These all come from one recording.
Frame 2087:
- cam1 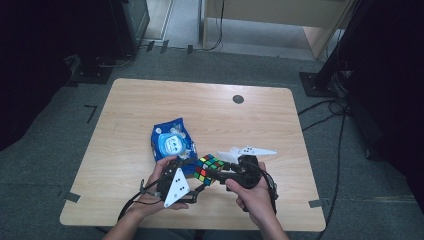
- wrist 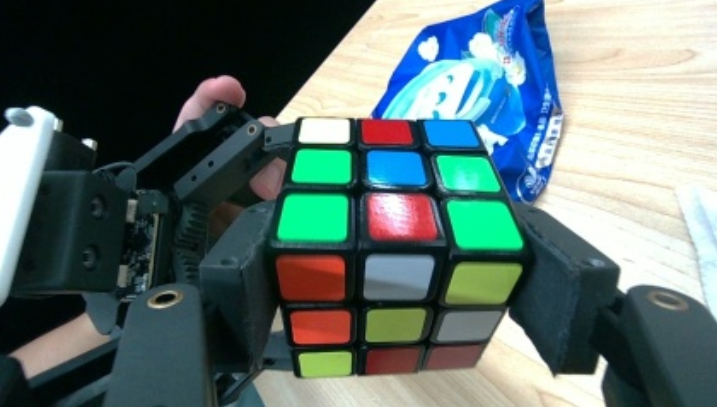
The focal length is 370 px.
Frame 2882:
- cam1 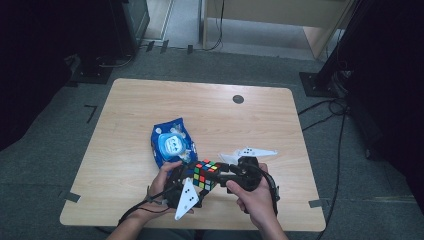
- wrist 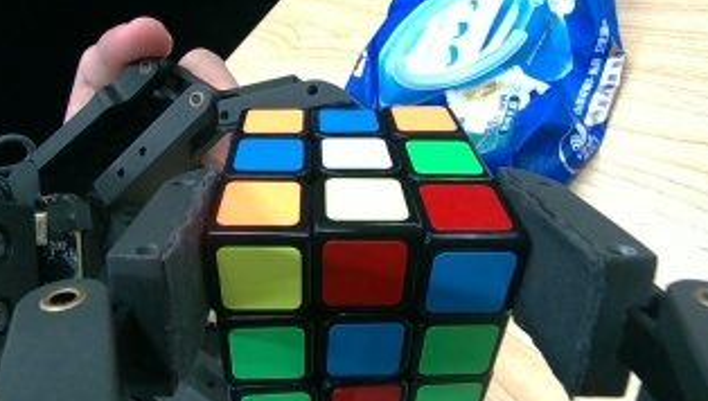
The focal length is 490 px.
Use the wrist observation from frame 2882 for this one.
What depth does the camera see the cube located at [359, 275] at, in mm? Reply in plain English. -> 82 mm from the camera.
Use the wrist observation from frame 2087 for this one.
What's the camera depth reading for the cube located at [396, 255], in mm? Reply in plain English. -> 76 mm.
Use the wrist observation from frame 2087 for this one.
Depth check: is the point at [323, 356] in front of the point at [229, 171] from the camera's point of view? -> Yes.
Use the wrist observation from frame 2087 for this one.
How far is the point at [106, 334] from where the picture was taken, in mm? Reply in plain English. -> About 150 mm from the camera.
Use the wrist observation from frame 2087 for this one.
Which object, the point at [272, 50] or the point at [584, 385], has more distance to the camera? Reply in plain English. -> The point at [272, 50] is the farther one.
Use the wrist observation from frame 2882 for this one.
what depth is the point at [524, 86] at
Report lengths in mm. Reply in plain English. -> Somewhere near 243 mm.
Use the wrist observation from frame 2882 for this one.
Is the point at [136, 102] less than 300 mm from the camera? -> Yes.
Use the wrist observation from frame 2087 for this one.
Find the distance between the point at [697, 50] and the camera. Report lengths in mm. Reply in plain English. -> It's 228 mm away.
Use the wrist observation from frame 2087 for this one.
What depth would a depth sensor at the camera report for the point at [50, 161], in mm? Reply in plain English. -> Approximately 125 mm.
